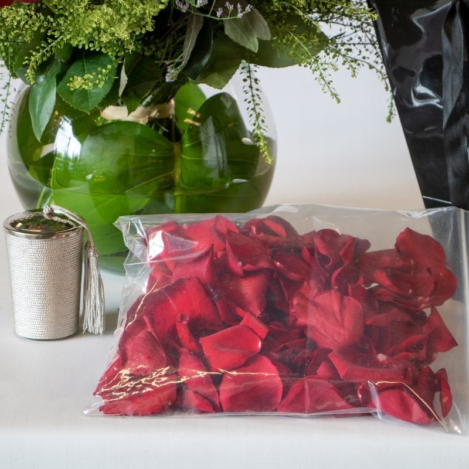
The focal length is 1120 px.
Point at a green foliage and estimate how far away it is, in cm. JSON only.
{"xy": [255, 110], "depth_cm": 81.8}
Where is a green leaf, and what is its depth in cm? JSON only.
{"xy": [114, 177], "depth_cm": 82.7}
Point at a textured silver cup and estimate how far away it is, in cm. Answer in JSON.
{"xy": [44, 274], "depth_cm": 78.1}
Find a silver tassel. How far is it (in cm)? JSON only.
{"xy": [89, 274], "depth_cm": 80.6}
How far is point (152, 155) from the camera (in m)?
0.83
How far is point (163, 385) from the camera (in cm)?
70.2
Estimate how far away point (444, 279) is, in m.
0.73
